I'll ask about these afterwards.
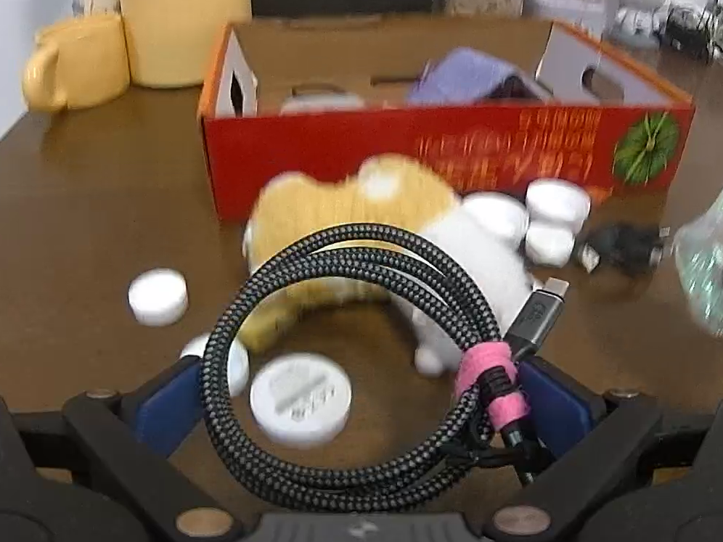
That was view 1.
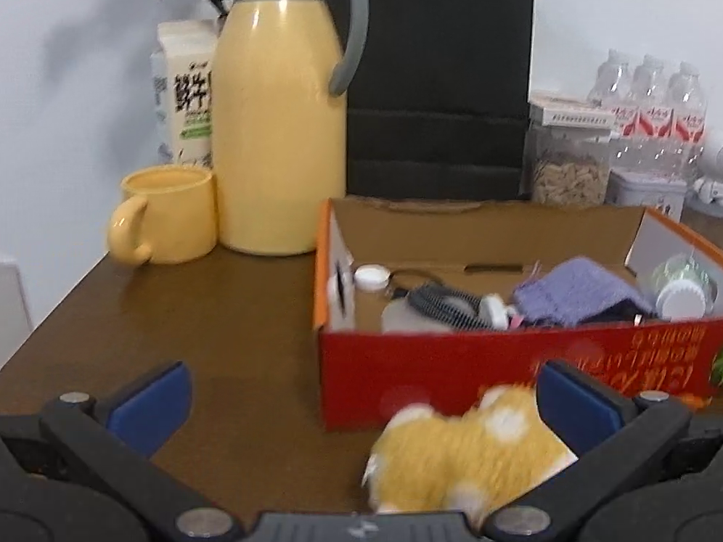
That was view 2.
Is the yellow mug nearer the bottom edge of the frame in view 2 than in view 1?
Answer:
Yes.
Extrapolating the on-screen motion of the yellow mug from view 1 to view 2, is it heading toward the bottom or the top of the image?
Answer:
The bottom.
